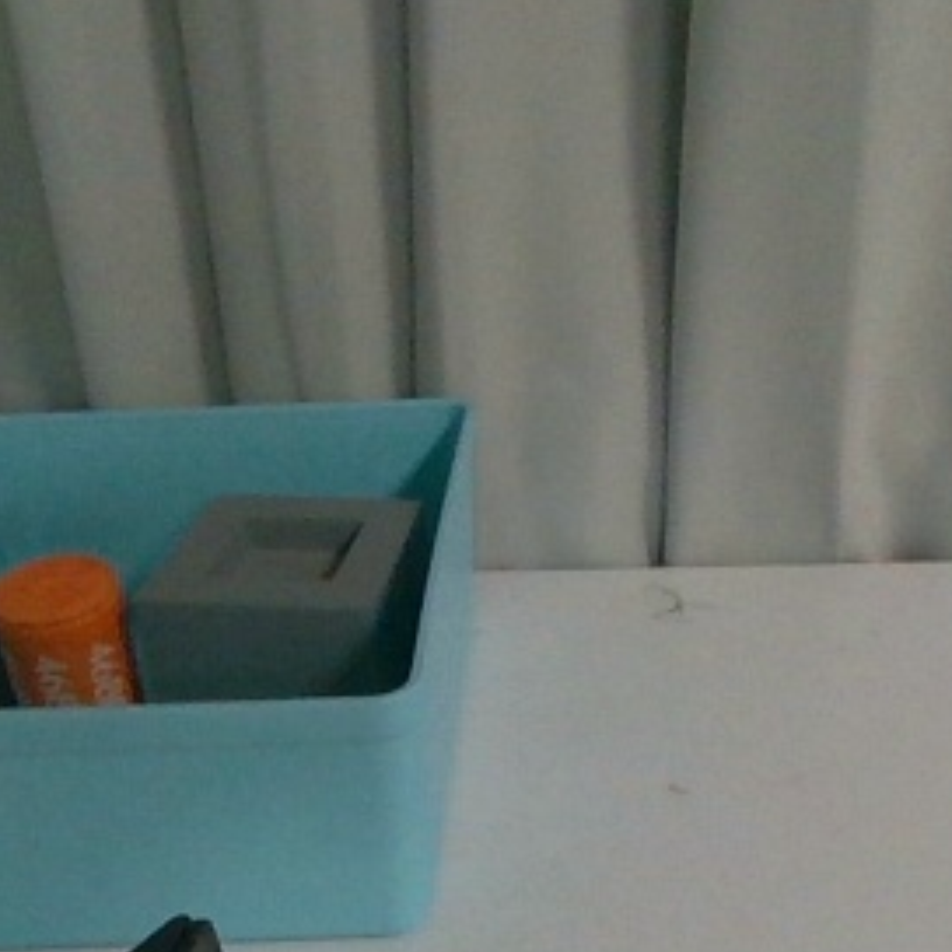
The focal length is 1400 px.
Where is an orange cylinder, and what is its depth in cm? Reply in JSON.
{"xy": [57, 607], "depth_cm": 50.1}
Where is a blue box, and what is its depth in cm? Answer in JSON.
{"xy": [218, 841], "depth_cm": 44.9}
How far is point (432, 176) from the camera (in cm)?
57.2
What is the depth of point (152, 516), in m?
0.640
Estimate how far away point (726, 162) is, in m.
0.574
